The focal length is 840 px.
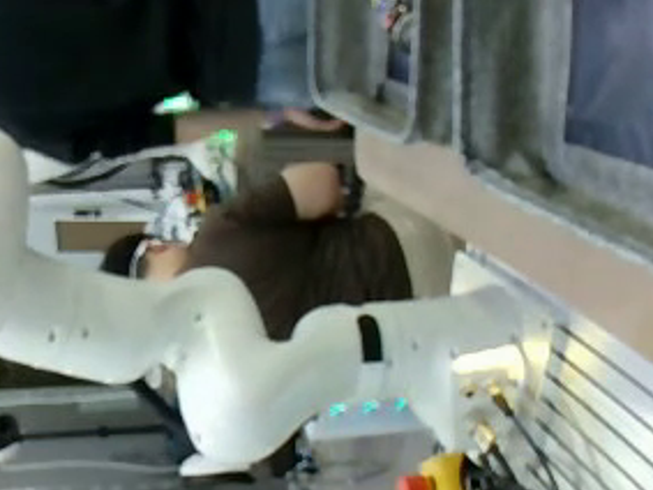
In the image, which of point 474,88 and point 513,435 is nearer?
point 474,88

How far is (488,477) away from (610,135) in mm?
559

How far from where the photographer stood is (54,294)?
2.621 feet

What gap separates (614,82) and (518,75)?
9.2cm

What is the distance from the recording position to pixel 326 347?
0.898 metres

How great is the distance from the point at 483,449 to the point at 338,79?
45.4 centimetres

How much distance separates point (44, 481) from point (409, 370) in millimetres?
3785

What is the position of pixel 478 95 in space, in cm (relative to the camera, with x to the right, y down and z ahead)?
(11.6, -11.2, 62.4)

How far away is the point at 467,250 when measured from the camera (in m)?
1.080

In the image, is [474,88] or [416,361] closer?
[474,88]

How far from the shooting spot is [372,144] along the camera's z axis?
3.352 feet

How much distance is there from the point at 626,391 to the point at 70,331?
0.553 metres

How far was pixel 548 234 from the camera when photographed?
66.2 cm

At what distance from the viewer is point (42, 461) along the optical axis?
429.1 centimetres

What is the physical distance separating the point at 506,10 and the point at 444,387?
0.470 metres

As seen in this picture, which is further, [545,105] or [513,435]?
[513,435]

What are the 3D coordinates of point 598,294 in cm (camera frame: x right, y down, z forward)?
(20.0, 3.3, 59.7)

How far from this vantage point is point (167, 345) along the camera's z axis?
878 mm

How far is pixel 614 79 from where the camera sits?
55.7 centimetres

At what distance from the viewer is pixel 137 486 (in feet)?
14.171

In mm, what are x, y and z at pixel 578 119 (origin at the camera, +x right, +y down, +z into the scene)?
(186, -94, 602)
